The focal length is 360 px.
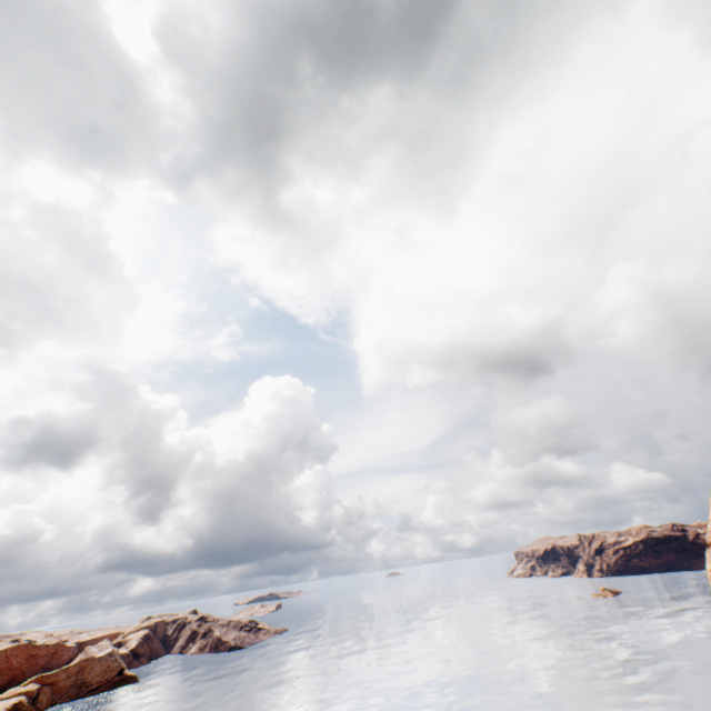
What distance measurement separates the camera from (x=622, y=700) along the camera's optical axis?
43688 mm

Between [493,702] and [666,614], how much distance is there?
56.6 meters

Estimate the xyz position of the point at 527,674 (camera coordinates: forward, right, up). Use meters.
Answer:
(55.72, 26.90, -50.06)

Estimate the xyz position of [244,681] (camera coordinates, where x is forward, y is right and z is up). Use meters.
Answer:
(74.12, -23.05, -67.99)

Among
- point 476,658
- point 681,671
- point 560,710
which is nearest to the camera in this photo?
point 560,710

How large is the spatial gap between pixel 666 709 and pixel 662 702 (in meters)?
1.85

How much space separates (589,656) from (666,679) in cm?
1443

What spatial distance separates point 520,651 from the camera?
67062 mm

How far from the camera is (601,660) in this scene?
57.1m

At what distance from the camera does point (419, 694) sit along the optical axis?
54.3 metres

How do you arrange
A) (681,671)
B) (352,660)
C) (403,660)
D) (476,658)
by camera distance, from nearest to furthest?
(681,671) → (476,658) → (403,660) → (352,660)

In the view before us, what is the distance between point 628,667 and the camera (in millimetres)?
53094

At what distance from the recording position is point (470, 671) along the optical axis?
6069 centimetres

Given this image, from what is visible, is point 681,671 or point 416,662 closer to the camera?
point 681,671

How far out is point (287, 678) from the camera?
2840 inches

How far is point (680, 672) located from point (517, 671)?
21.8 metres

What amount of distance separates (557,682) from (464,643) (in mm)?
30792

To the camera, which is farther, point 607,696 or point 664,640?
point 664,640

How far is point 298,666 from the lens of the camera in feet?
261

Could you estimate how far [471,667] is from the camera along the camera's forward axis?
206 ft

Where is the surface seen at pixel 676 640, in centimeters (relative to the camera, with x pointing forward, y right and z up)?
(6078, 5480, -4872)

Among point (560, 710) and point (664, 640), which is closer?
point (560, 710)

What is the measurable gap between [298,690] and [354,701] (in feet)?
49.0
